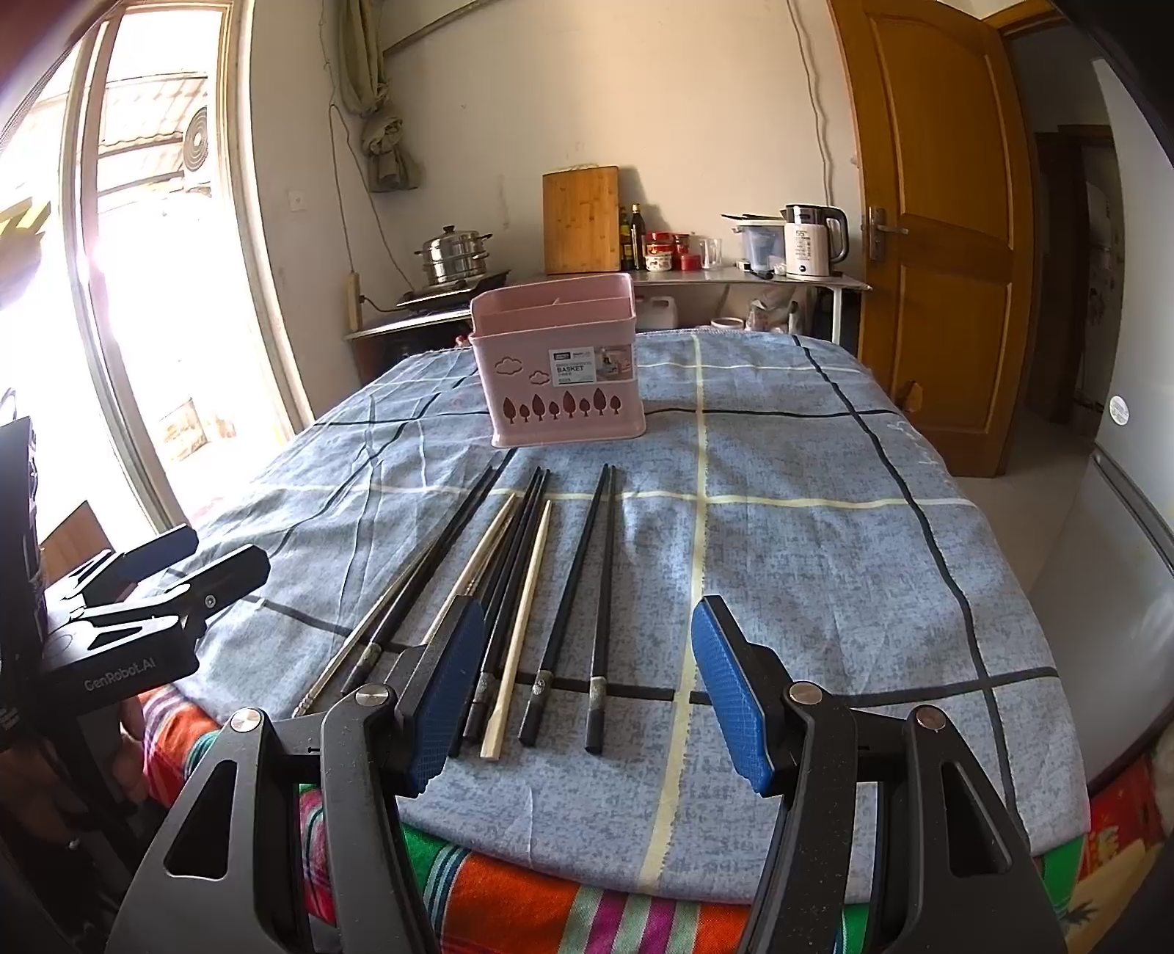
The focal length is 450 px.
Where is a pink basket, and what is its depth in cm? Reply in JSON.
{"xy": [552, 346], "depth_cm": 37.4}
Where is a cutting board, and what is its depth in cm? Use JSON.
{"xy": [580, 200], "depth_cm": 149.1}
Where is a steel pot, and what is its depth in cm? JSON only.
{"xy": [454, 256], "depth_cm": 145.4}
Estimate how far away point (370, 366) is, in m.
1.673
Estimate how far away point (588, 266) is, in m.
1.609
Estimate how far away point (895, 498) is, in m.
0.275
